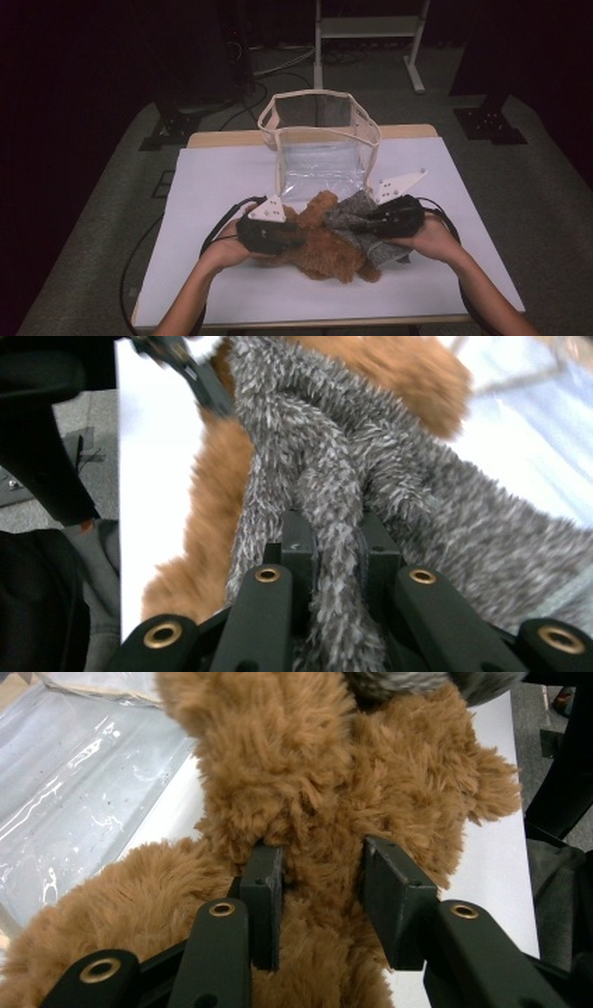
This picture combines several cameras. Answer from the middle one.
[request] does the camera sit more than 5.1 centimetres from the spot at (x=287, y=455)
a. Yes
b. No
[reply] a.
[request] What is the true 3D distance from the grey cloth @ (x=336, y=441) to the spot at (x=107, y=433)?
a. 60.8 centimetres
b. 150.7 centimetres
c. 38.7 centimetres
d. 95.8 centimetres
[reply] b.
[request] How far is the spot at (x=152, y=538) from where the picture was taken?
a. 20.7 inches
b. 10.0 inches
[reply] b.
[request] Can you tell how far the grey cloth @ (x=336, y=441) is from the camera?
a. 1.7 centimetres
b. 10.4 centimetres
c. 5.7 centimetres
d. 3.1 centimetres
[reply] b.
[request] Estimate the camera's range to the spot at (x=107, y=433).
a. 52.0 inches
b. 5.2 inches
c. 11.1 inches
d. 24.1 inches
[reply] a.
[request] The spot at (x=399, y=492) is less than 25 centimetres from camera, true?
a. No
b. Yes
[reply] b.
